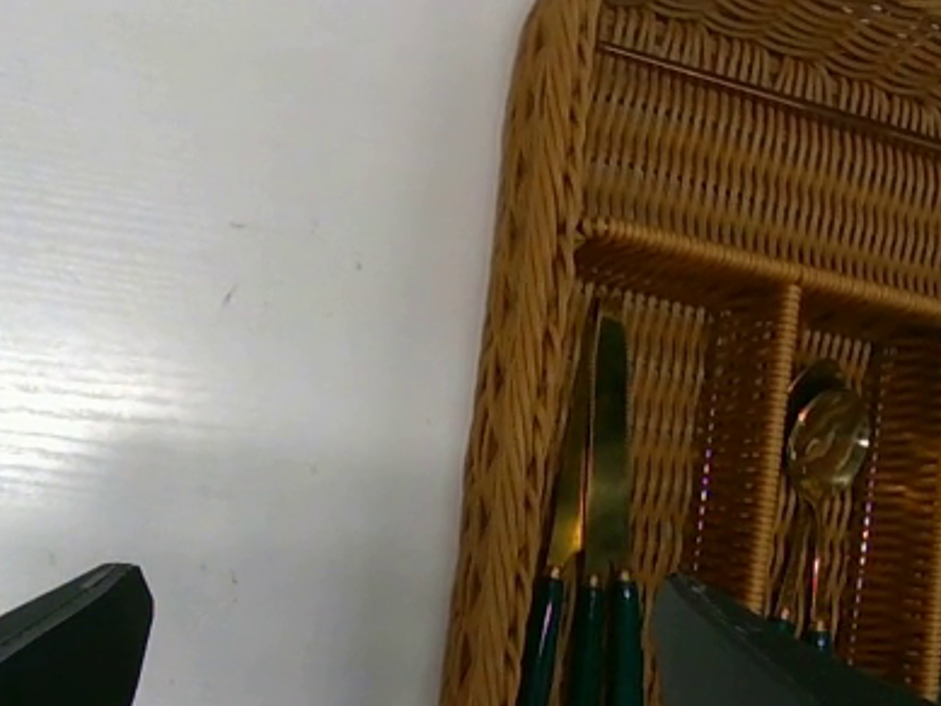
Input: how much to nudge the hand left or right for the tray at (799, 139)
Round it.
Output: 16 centimeters right
Input: Along the approach axis only, how far from the fingertips to the tray? Round it.
Output: 29 centimeters
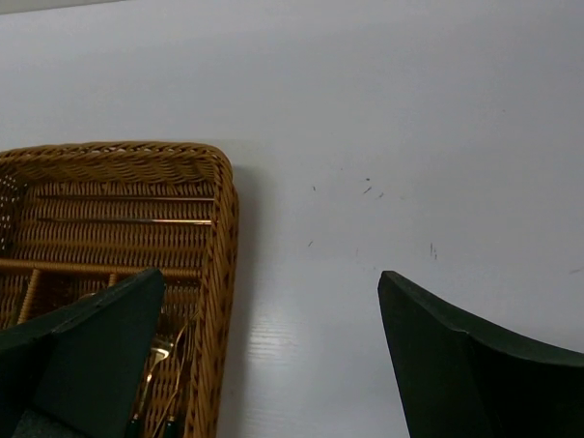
Input: how much to nudge the hand left or right for the tray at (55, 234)
Round it.
Output: 26 centimeters left
Input: Along the approach axis only, how far from the fingertips to the tray? Round it.
Output: 19 centimeters
